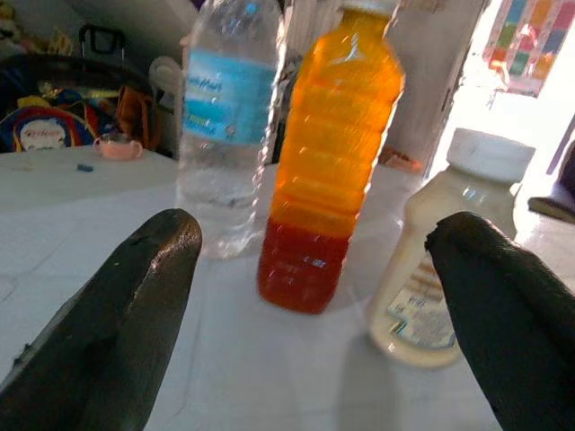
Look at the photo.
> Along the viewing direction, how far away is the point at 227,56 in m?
I'd estimate 0.224 m.
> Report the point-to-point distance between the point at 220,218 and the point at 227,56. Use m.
Roughly 0.112 m.
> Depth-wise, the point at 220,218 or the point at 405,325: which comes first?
The point at 405,325.
